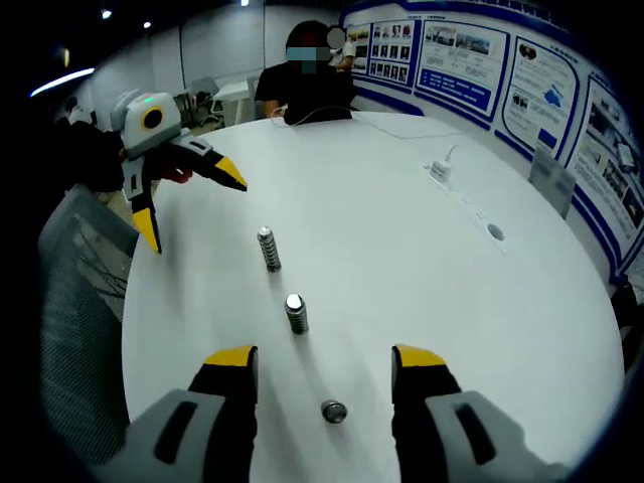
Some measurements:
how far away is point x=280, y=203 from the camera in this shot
The distance from the camera to point x=280, y=203 is 12.0 inches.
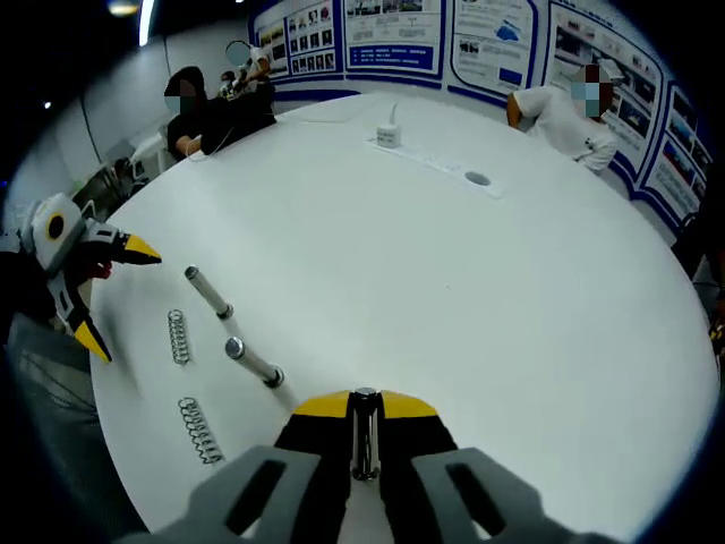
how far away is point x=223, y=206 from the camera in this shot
The distance from the camera to point x=223, y=206 is 11.1 inches.
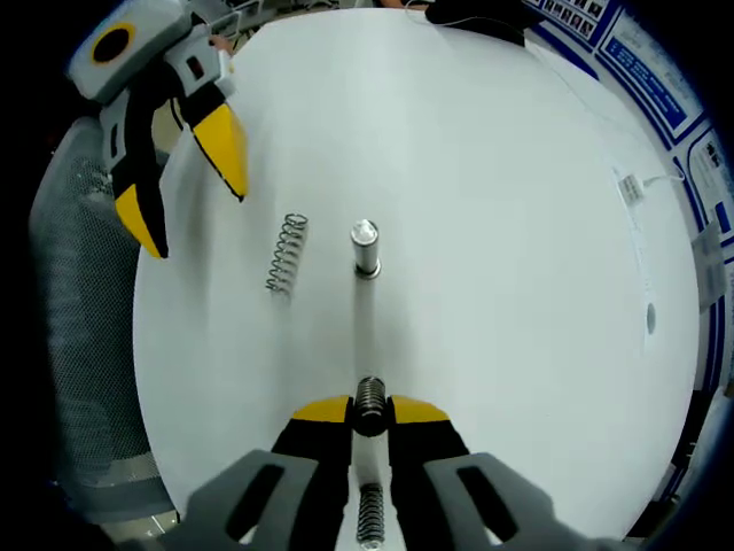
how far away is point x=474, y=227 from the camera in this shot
The distance from the camera to point x=474, y=227 is 6.2 inches.
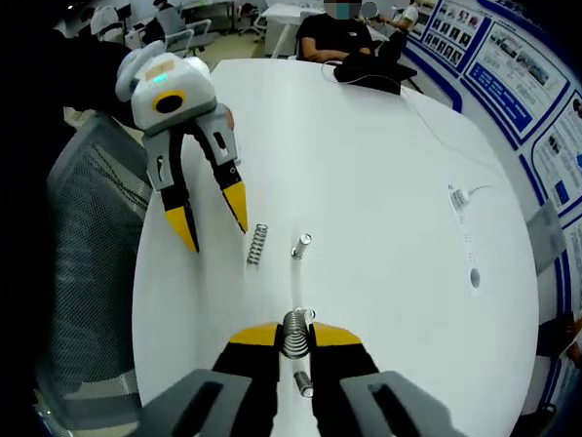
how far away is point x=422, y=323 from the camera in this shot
The distance from the camera to point x=422, y=323 is 9.2 inches.
